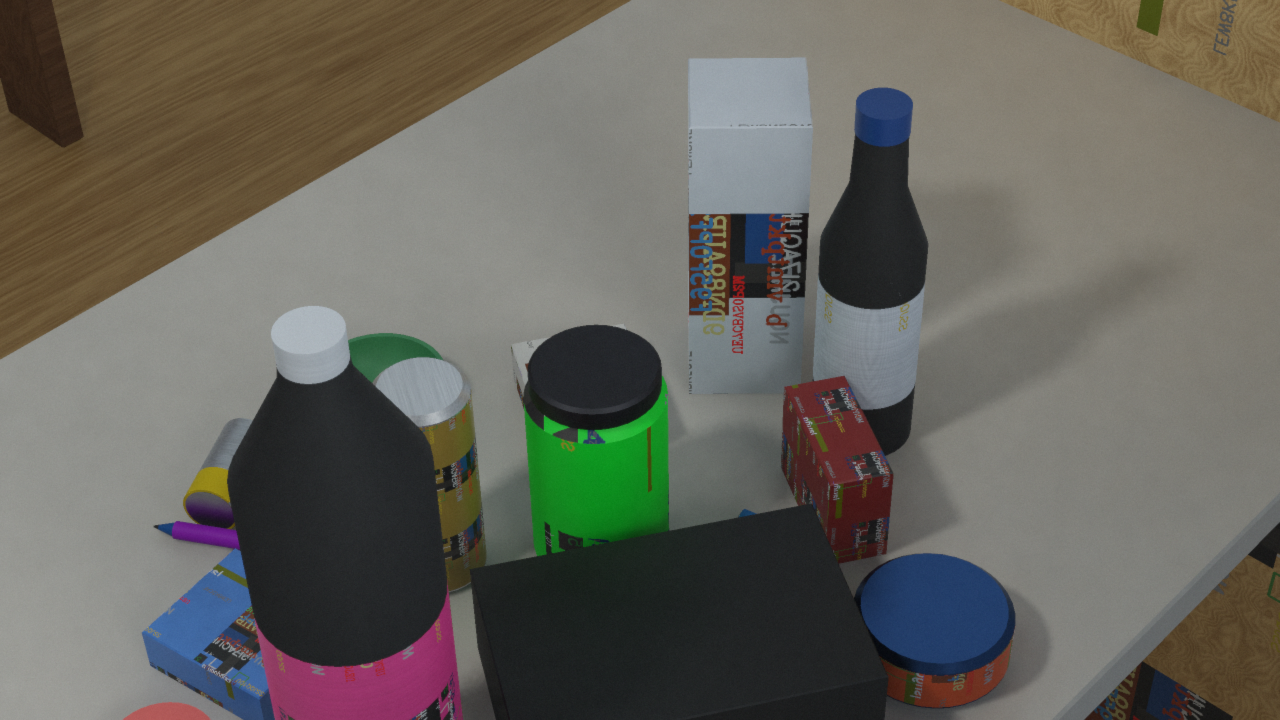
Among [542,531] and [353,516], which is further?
[542,531]

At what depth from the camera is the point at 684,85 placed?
151.9 centimetres

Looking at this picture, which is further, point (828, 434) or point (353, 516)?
point (828, 434)

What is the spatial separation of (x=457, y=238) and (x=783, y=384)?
0.262 metres

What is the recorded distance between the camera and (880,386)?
3.884 ft

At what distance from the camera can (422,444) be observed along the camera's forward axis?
0.888 m

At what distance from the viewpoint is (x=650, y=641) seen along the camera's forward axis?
103.5 centimetres

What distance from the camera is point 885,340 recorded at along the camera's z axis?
3.809 feet

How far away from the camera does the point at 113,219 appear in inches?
105.87

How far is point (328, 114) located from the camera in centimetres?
286.1

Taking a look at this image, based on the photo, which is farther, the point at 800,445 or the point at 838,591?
the point at 800,445

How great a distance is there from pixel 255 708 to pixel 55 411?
29.4 cm

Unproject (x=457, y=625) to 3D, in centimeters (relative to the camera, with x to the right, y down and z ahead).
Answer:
(-9.9, 14.4, 112.9)

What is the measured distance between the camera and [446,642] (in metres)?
0.946

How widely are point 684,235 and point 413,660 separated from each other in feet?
1.729

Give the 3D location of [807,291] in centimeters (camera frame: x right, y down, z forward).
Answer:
(10.8, -4.4, 133.9)

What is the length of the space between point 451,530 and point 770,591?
17.8 cm

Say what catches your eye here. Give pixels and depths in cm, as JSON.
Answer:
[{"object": "can", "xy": [938, 628], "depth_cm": 107.6}, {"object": "box", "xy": [747, 222], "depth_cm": 117.8}]
